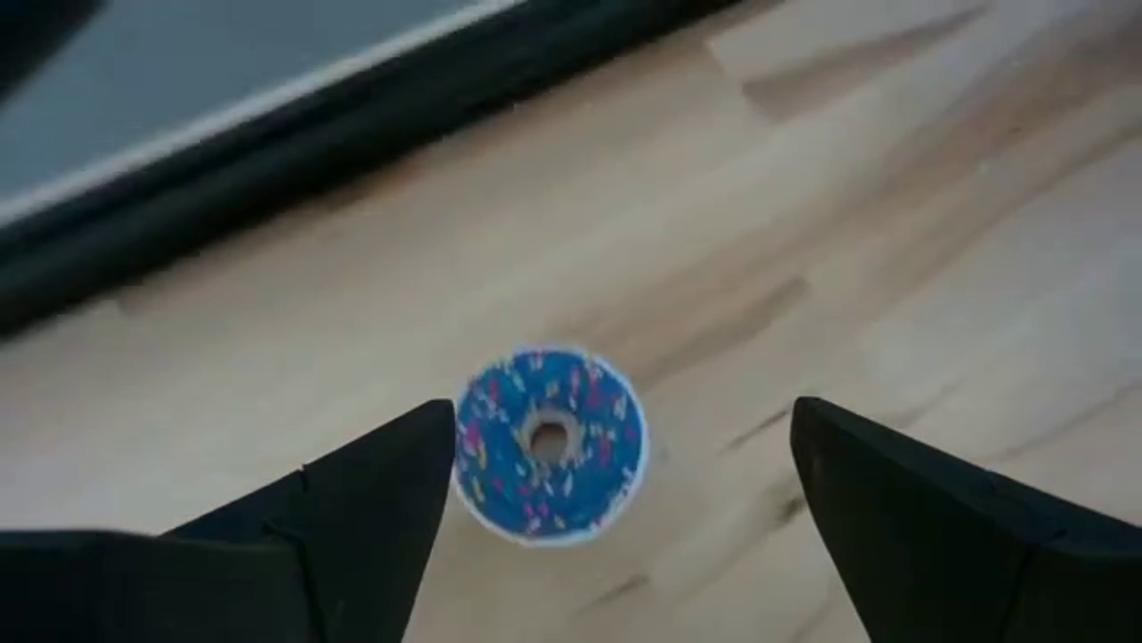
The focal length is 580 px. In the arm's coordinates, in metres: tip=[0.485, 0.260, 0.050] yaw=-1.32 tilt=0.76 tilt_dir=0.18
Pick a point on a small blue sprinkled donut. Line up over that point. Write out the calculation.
Small blue sprinkled donut: at (548, 443)
Where the gripper would land: (614, 451)
Gap right in the image ≈ -0.015 m
Gap up in the image ≈ 0.002 m
Image right, in the arm's axes = (cos(yaw), sin(yaw)) = (cos(-1.32), sin(-1.32)) = (0.248, -0.969)
Image up, in the arm's axes = (-sin(yaw), cos(yaw)) = (0.969, 0.248)
Move = gap right * image right + gap up * image up = -0.015 * (0.248, -0.969) + 0.002 * (0.969, 0.248) = (-0.002, 0.015) m
New position = tip + move = (0.485, 0.260) + (-0.002, 0.015) = (0.483, 0.275) m
Distance to move = sqrt((-0.002)^2 + 0.015^2) = 0.015 m
Already lined up (within 0.02 m)? 0.015 < 0.02, so yes
